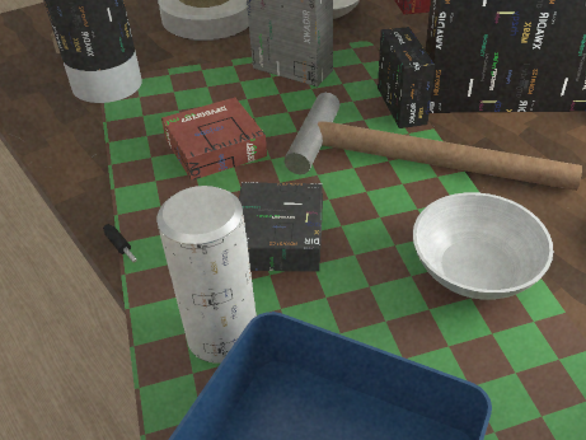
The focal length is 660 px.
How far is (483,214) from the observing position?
1.880 ft

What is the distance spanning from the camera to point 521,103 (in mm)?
715

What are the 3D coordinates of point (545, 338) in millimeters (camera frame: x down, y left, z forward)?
(93, -198, 498)

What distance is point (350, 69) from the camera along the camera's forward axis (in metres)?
0.794

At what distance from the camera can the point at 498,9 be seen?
2.095ft

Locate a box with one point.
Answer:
(282,225)

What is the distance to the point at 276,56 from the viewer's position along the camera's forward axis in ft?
2.522

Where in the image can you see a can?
[209, 267]

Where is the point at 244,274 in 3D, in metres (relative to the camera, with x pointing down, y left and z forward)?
(0.036, 0.032, 0.451)

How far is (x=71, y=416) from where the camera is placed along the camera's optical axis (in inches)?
49.19

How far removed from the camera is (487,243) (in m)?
0.569

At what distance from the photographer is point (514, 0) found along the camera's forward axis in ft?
2.072
